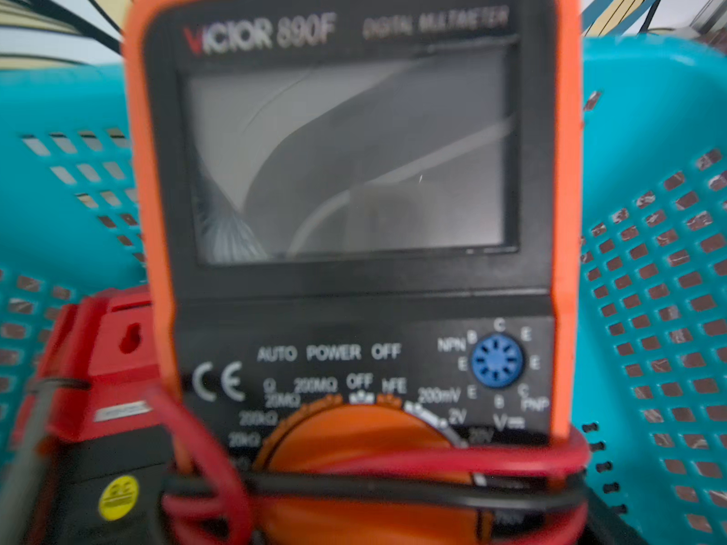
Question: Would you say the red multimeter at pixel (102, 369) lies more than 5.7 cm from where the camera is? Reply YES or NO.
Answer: YES

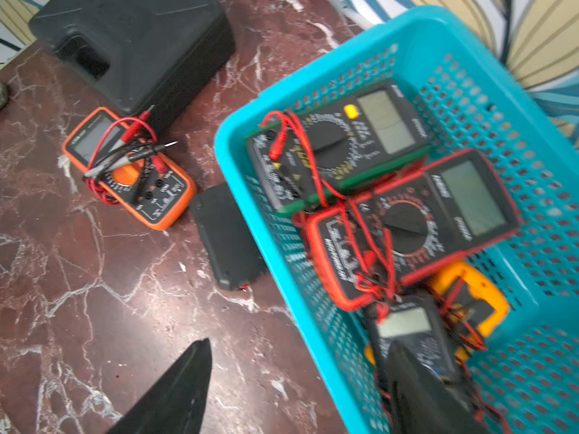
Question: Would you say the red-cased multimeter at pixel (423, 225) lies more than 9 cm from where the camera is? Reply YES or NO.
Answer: YES

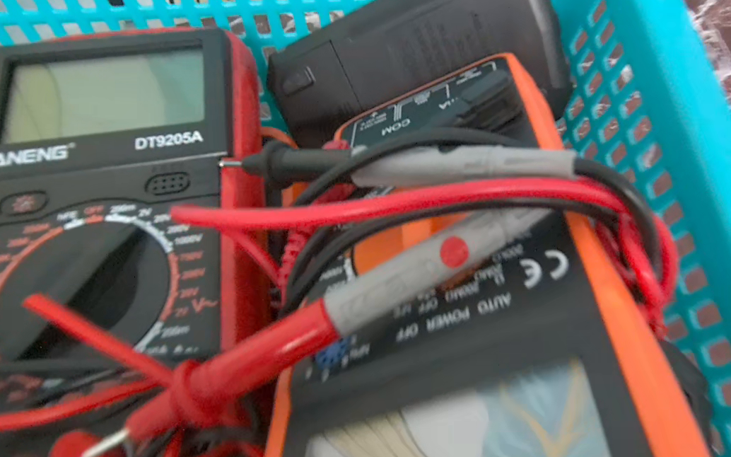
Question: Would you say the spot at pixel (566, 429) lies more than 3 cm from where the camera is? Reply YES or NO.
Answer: YES

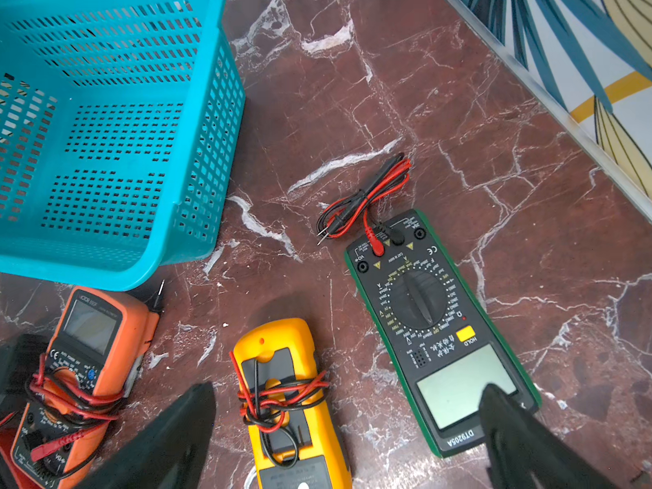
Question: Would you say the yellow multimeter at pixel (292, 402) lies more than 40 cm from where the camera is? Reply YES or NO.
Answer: NO

